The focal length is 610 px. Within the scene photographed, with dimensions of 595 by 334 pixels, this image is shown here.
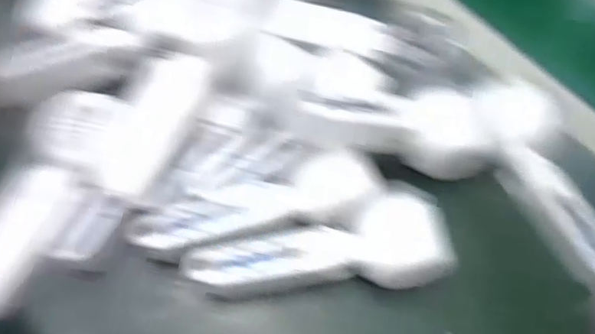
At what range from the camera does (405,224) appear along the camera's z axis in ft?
1.372

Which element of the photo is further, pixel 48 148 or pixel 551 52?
pixel 551 52

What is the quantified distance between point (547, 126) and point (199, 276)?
0.282m

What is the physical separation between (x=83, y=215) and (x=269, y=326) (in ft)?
0.494

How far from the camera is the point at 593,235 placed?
42.2 centimetres

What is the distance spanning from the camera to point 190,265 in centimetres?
40.6

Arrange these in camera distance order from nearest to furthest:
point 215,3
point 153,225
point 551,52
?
point 153,225 < point 215,3 < point 551,52

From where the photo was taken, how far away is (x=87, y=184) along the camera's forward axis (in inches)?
16.64

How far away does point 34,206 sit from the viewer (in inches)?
16.48

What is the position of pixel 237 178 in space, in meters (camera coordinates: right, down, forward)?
(-0.043, 0.008, 0.433)

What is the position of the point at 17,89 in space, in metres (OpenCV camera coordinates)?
(-0.205, -0.057, 0.443)

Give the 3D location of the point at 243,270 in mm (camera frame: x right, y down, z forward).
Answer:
(-36, 69, 407)

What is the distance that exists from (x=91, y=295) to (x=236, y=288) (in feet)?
0.327

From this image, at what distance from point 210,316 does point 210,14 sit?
0.759 feet

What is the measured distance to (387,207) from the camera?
1.373 ft

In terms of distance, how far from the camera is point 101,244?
41.9 cm

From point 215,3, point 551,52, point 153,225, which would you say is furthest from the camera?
point 551,52

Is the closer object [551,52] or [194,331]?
[194,331]

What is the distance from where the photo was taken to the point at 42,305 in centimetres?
41.2

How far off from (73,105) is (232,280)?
0.166 metres

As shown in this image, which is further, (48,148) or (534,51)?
(534,51)

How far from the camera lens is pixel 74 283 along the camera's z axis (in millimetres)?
415

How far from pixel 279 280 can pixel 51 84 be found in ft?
0.733
